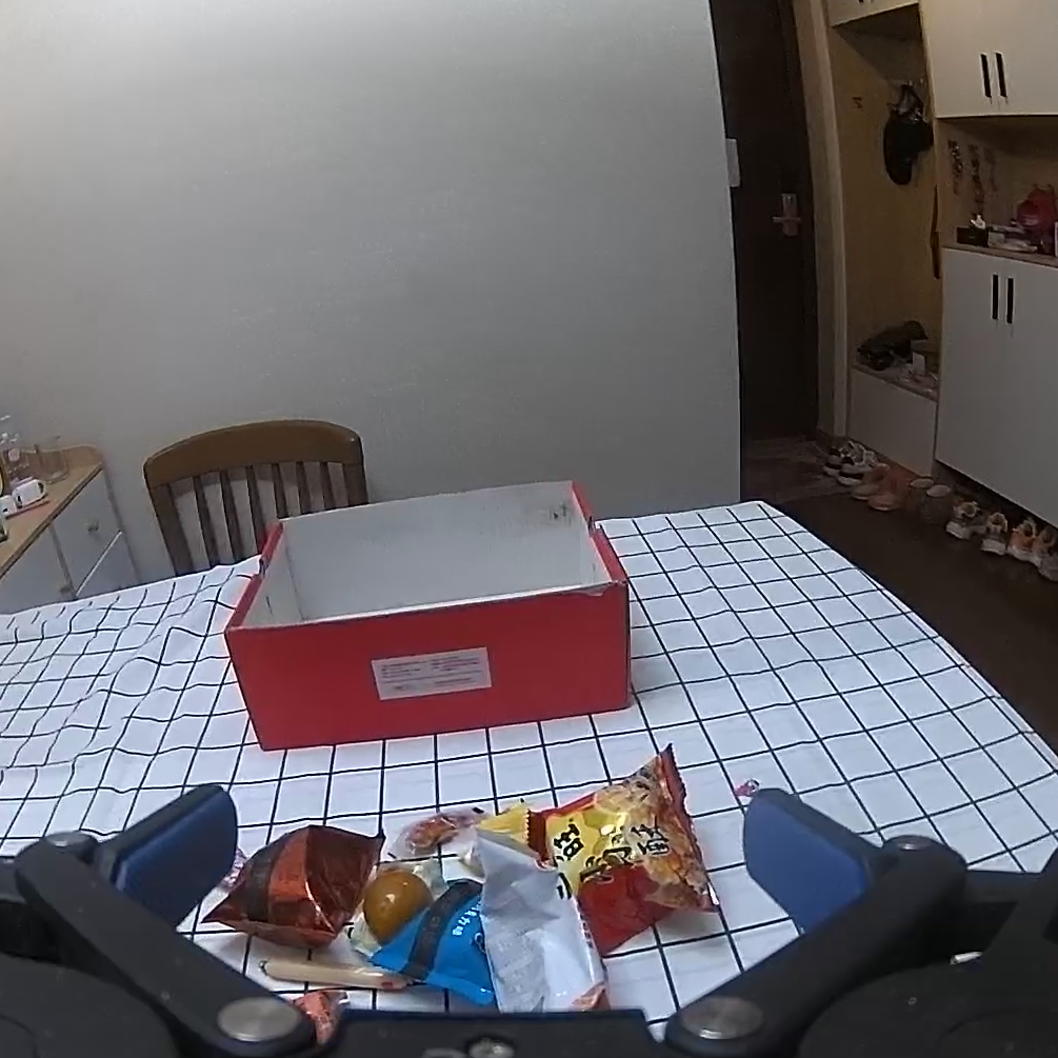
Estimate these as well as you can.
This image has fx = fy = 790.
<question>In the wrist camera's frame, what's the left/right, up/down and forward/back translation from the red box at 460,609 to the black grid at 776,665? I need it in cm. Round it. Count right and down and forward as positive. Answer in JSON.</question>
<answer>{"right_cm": 25, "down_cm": 4, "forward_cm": 8}</answer>
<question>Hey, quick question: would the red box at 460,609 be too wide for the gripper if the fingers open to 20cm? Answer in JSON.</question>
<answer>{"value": true}</answer>
